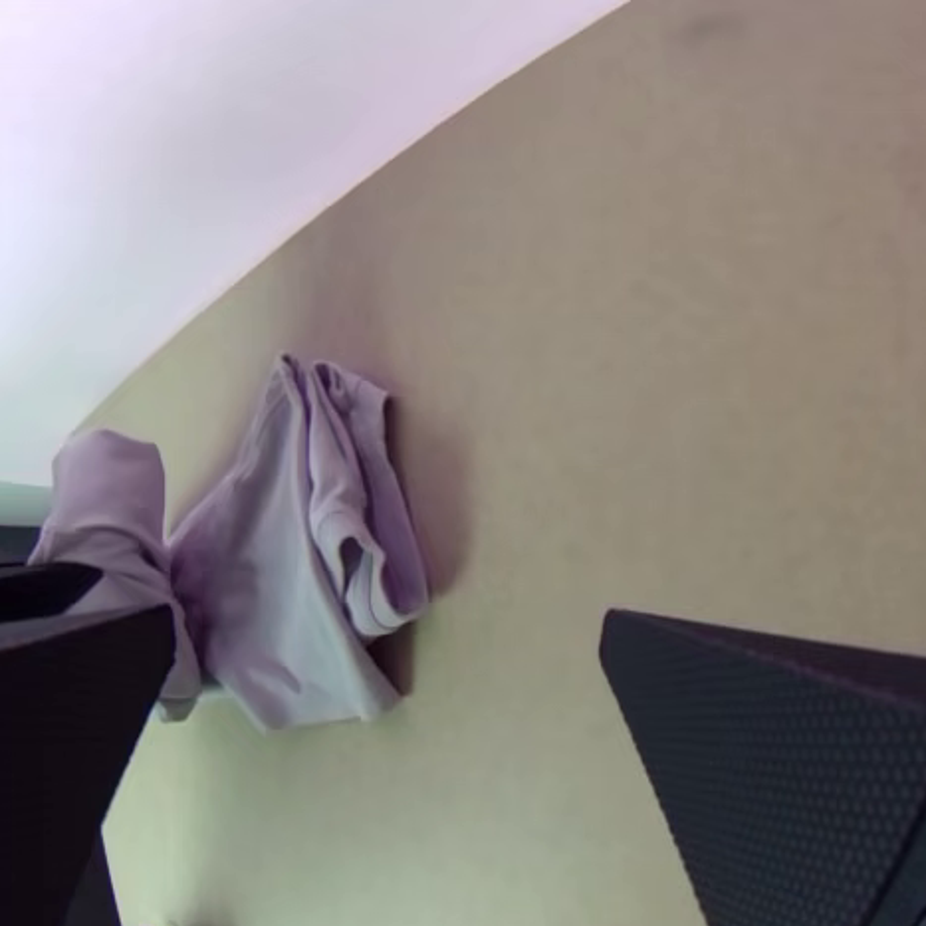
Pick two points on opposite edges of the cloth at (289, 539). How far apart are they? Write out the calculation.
True size ≈ 19.9 cm
Endpoints: (260, 399), (328, 721)
Apparent size = √((328 − 260)² + (721 − 399)²) = 329 px
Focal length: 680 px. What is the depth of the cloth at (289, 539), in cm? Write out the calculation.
Depth = focal length × true size ÷ apparent size = 680 × 19.9 ÷ 329 = 41.1 cm
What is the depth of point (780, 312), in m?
0.21
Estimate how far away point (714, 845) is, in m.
0.07
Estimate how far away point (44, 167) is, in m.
0.38
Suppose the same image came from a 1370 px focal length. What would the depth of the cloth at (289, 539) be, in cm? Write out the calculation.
Depth = focal length × true size ÷ apparent size = 1370 × 19.9 ÷ 329 = 82.9 cm
